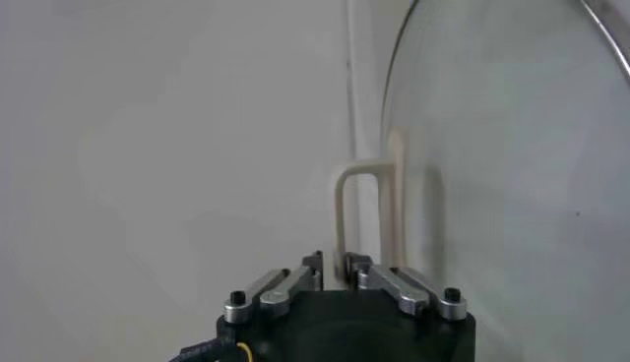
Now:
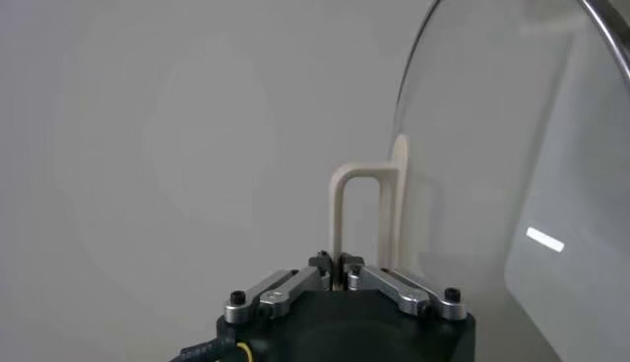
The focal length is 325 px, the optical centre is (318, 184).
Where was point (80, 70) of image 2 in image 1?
out of view
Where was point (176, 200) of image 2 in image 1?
[19, 249]
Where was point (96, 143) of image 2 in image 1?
out of view
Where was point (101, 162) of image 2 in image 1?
out of view
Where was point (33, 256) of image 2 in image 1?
out of view
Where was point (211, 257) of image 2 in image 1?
[70, 304]
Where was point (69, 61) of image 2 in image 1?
out of view
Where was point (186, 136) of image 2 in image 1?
[19, 180]
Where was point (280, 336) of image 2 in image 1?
on the gripper
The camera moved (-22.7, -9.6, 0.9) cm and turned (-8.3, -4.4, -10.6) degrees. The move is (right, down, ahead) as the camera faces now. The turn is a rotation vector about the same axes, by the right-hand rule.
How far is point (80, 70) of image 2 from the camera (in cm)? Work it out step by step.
In image 1: out of view, so can't triangulate
Estimated depth: about 56.5 cm
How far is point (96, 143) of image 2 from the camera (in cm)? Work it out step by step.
In image 1: out of view, so can't triangulate
Estimated depth: about 59.7 cm
